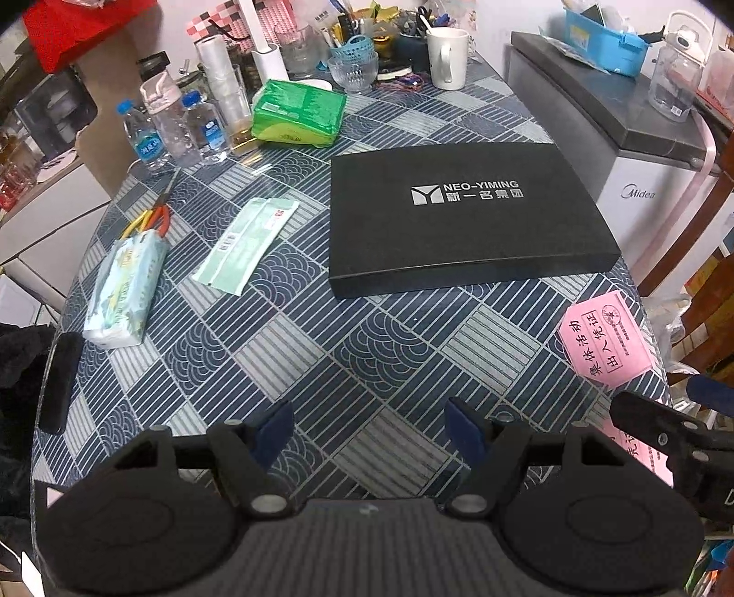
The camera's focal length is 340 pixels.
Depth-wise, of the point at [412, 224] and the pale green sachet at [248, 244], the nearer is the point at [412, 224].
Depth-wise, of the pink paper slip at [606, 340] and the soft tissue pack at [126, 287], the nearer is the pink paper slip.
Of the two, the blue patterned tablecloth at [367, 349] and the point at [628, 118], the one nearest the camera is the blue patterned tablecloth at [367, 349].
From the viewpoint of this photo, the flat matte black box at [464, 216] is 338 mm away.
The point at [393, 381] appears at a camera distance of 310 mm.
From where the picture was taken, the point at [441, 272] is about 323 mm away.
Comparing the point at [334, 318] with the point at [610, 186], the object at greater depth is the point at [610, 186].
